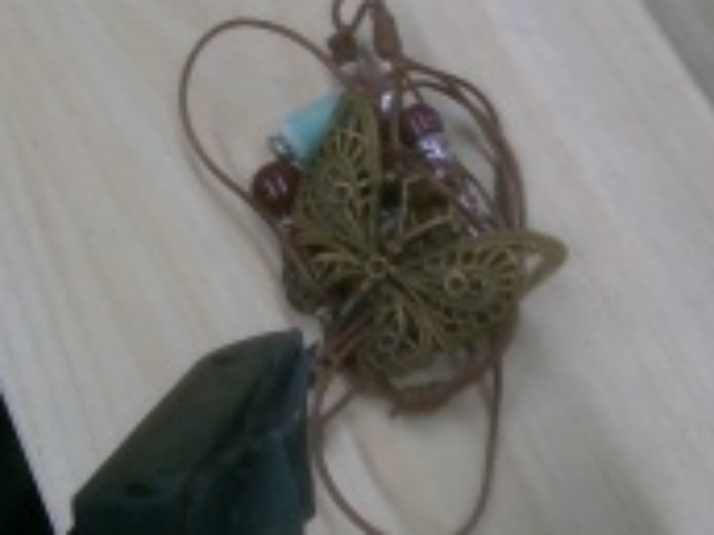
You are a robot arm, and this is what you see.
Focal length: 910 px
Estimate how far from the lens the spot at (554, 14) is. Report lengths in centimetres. 17.7 centimetres
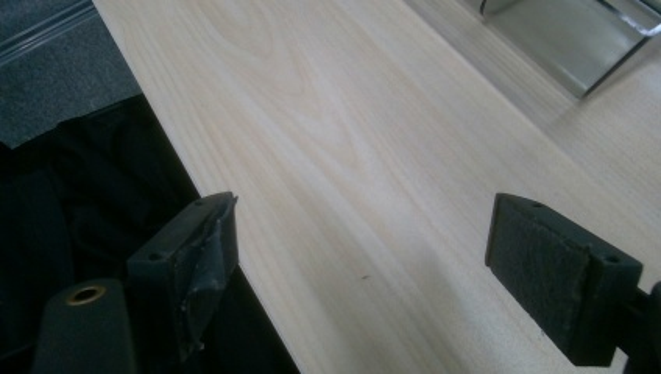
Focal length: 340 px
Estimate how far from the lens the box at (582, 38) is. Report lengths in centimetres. 16.0 centimetres
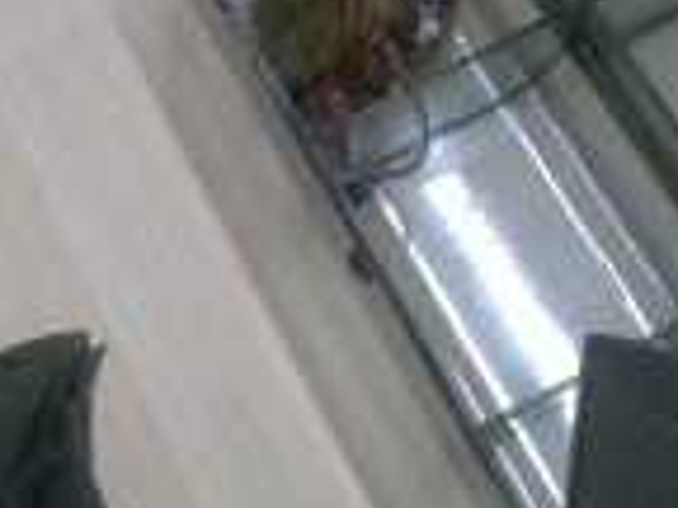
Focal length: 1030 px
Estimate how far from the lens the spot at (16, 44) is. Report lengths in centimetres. 22.1 centimetres
